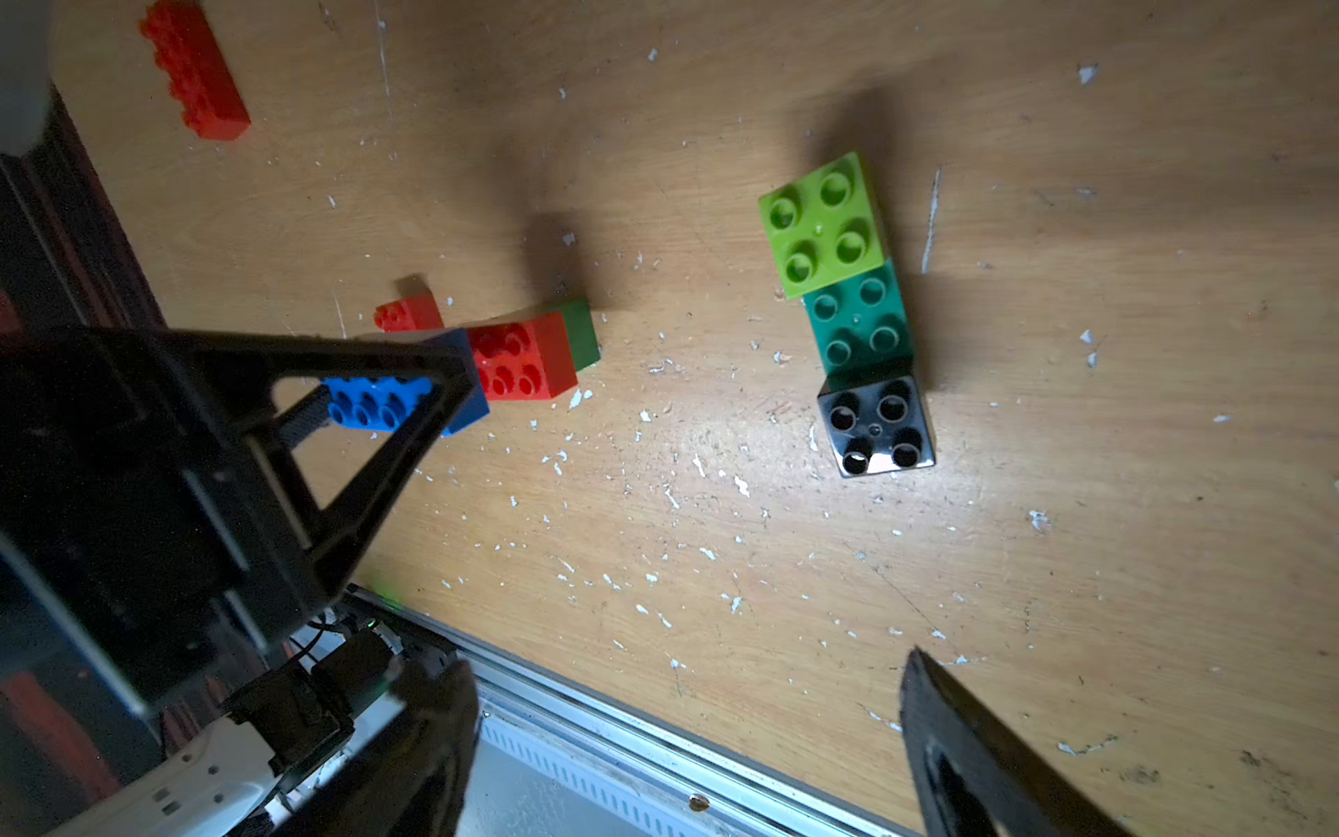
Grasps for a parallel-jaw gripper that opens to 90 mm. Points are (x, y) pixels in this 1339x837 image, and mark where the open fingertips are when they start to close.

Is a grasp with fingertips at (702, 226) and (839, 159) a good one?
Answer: No

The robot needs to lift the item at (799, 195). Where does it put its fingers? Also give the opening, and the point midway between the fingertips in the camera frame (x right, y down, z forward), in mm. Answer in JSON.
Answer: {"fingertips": [[764, 255], [919, 186]], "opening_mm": 54, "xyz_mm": [55, -62, 163]}

